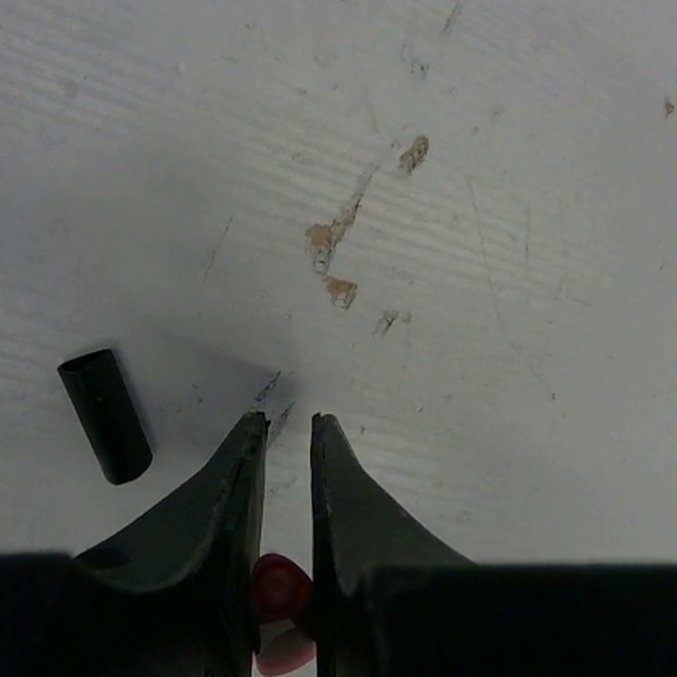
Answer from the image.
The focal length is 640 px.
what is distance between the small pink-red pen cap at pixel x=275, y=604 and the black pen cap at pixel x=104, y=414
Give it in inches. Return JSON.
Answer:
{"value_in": 2.7}
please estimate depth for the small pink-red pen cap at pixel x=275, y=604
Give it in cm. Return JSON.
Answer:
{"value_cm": 9.9}
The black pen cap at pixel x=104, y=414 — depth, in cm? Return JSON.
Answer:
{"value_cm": 14.7}
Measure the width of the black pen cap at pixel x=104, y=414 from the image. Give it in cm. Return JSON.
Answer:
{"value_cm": 1.2}
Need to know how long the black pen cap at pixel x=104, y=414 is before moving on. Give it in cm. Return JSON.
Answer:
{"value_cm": 3.2}
